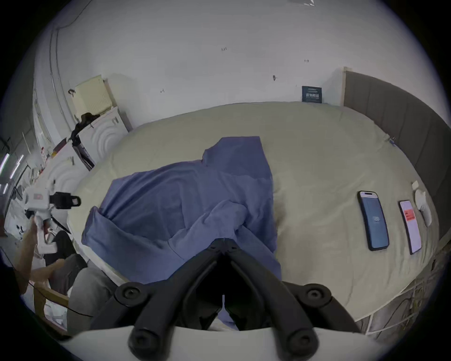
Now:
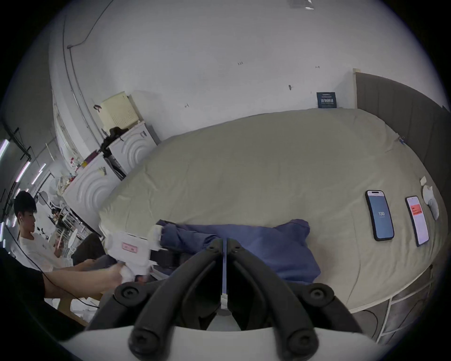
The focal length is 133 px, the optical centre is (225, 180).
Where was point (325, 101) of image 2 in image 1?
[310, 96]
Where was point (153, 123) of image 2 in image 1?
[127, 109]
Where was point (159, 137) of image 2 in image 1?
[131, 124]
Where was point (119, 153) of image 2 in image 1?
[88, 141]
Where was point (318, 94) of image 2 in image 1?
[303, 87]
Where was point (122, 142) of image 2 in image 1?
[92, 129]
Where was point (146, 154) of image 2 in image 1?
[117, 142]
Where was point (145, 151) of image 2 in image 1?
[115, 139]
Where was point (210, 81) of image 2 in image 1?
[189, 66]
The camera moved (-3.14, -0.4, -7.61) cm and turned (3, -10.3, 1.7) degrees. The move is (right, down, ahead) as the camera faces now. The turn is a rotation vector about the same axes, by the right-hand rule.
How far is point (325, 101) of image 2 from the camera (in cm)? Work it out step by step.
In image 1: (310, 96)
Lens distortion: too large to triangulate
Estimated depth: about 77.5 cm
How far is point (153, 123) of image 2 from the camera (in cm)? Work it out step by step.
In image 1: (127, 109)
Lens distortion: too large to triangulate
Estimated depth: about 144.5 cm
